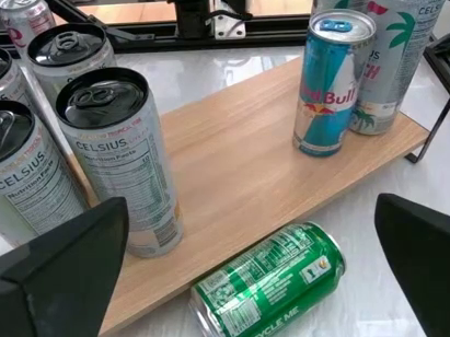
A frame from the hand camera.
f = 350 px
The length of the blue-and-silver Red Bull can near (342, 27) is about 13.8 cm.
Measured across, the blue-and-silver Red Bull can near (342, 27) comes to 4.7 cm.
